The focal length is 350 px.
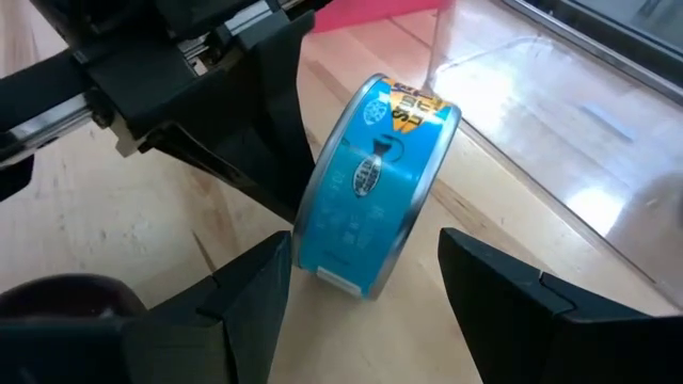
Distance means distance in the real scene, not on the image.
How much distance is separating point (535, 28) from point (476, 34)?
0.206ft

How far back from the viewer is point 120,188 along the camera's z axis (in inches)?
7.38

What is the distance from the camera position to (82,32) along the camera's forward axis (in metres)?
0.089

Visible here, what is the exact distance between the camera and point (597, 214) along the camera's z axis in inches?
7.65

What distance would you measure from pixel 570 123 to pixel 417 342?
19.3 cm

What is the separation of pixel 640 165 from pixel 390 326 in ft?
0.649

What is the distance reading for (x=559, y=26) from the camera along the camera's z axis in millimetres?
318

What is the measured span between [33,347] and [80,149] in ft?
0.688

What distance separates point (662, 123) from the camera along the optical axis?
246 mm

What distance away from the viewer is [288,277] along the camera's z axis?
0.102 meters

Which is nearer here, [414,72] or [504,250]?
[504,250]

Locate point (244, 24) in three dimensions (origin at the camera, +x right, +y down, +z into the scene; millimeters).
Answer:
(-29, -50, 106)

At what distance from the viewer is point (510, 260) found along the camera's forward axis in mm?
81

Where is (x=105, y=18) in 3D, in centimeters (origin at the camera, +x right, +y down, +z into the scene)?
(-5.9, -4.3, 8.7)

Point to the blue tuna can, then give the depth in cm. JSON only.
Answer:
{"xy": [374, 209], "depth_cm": 10.3}

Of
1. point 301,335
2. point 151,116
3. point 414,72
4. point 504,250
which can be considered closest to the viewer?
point 151,116

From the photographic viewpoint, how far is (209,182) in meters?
0.193

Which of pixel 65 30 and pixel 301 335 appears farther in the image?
pixel 301 335
